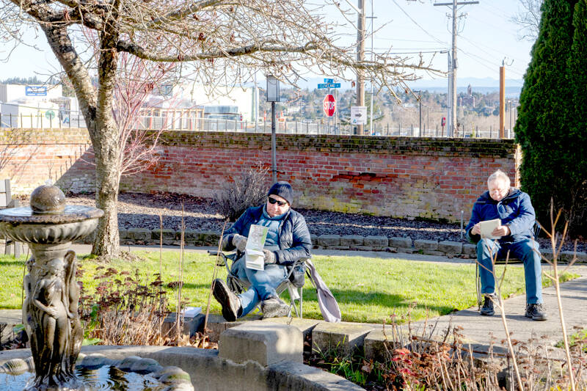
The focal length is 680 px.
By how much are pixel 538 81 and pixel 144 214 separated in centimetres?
759

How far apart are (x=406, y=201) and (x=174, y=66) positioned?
5403 mm

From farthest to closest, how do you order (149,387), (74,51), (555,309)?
(74,51) > (555,309) > (149,387)

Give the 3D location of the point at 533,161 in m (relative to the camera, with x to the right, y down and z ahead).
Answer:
(3.91, -0.56, 11.08)

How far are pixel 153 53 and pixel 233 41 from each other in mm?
861

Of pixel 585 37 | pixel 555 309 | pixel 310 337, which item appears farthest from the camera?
pixel 585 37

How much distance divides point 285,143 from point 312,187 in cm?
109

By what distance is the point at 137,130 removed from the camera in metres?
15.0

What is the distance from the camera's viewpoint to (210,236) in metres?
10.9

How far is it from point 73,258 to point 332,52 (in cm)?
381

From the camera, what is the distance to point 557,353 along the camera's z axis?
4.42m

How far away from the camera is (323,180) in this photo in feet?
45.9

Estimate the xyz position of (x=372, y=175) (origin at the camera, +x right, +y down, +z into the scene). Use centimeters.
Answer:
(157, -39, 1351)

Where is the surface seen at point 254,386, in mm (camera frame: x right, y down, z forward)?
(-229, 1112, 3959)

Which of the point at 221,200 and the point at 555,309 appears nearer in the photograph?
the point at 555,309

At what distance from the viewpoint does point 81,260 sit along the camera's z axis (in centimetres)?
823

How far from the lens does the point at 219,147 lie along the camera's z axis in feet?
49.8

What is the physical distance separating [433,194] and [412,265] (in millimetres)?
4342

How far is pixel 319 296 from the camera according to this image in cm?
547

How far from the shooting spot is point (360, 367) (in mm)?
4613

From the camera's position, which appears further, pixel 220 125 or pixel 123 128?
pixel 220 125

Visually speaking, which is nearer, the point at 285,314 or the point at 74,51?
the point at 285,314

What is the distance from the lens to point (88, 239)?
10.5 m
